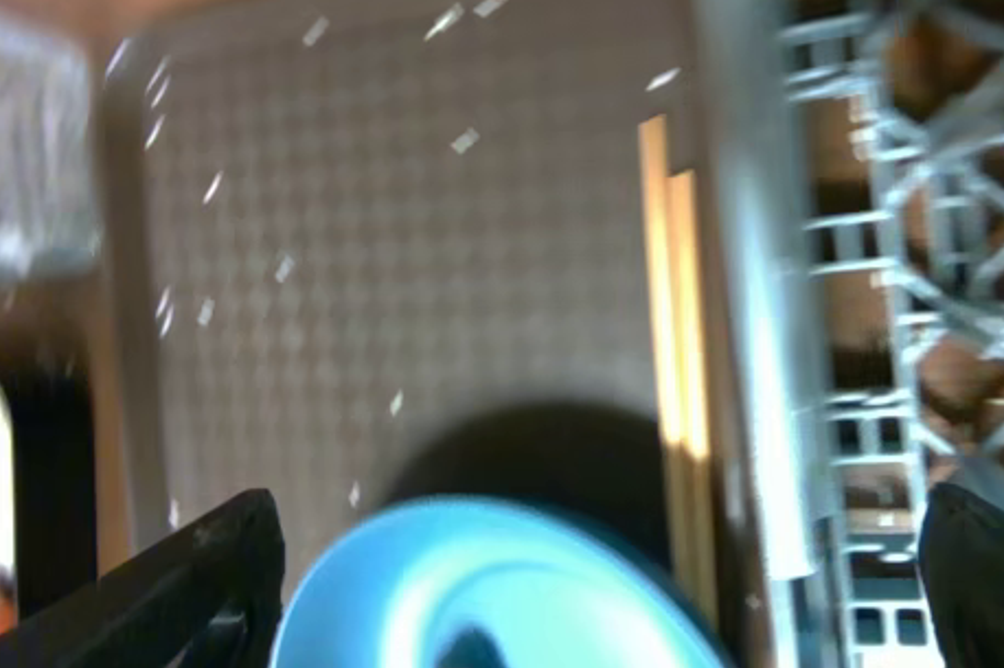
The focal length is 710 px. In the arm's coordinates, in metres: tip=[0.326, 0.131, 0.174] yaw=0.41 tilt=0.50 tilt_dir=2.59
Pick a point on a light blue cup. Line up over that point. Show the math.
Light blue cup: pixel (454, 566)
Where the gripper would land: (748, 371)
Error right in the image ≈ -0.119 m
Error up in the image ≈ -0.089 m
Image right, in the arm's axes = (cos(yaw), sin(yaw)) = (cos(0.41), sin(0.41)) = (0.917, 0.399)
Image up, in the arm's axes = (-sin(yaw), cos(yaw)) = (-0.399, 0.917)
Move = error right * image right + error up * image up = -0.119 * (0.917, 0.399) + (-0.089) * (-0.399, 0.917) = (-0.074, -0.129) m
Goal = tip + move = (0.326, 0.131) + (-0.074, -0.129) = (0.252, 0.002) m
Distance to move = sqrt((-0.074)^2 + (-0.129)^2) = 0.149 m
Lined up before the move (within 0.02 m)? 0.149 >= 0.02, so no
